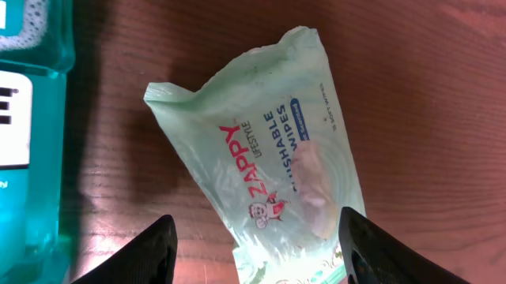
Is the right half of the image free of the Listerine bottle seen at (37, 55)?
Yes.
Suppose the packet seen at (255, 131) was accidentally set down in the Listerine bottle seen at (37, 55)'s spot. To return it, should it go right or left in this view?
Right.
